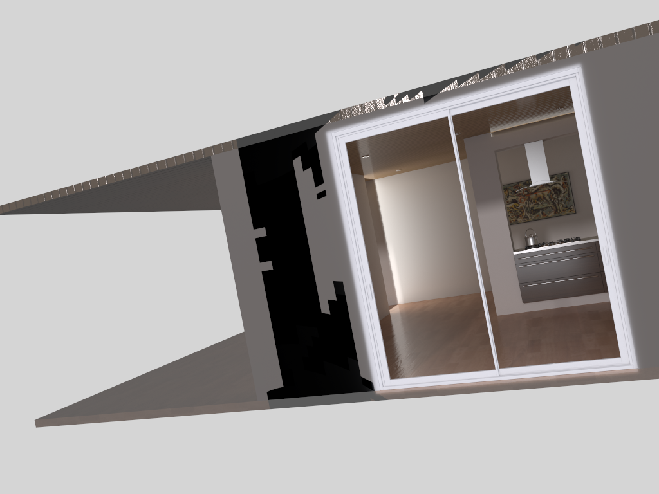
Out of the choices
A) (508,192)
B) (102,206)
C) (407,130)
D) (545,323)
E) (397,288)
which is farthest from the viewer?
(397,288)

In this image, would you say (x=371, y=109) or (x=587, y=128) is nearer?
(x=587, y=128)

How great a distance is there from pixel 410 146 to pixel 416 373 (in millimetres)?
3579

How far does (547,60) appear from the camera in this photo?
193 inches

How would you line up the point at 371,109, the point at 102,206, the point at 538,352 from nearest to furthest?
the point at 371,109 → the point at 538,352 → the point at 102,206

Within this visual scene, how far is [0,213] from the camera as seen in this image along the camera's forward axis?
290 inches

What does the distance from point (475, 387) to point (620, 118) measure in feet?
8.76

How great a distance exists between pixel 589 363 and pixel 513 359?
951 millimetres

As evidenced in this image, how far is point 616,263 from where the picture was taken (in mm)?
4830

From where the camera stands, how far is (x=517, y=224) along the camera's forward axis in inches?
439

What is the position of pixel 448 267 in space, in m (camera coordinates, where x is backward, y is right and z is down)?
(-11.70, 2.43, 0.42)

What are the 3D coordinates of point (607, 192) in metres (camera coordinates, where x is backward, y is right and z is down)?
(-4.81, 2.34, -0.46)

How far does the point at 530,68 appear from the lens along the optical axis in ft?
16.3

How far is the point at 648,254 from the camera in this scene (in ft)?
15.5

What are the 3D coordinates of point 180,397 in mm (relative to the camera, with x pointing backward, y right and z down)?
(-7056, -1842, 1866)

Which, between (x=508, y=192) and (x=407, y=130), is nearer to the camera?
(x=407, y=130)

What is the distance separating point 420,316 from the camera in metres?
9.93

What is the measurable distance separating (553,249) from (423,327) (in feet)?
7.27

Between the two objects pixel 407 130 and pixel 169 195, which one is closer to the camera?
pixel 407 130

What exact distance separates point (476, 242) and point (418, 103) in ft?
21.7

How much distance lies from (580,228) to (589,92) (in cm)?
655

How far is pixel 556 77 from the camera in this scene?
16.1ft

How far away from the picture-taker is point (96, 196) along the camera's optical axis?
24.4 ft
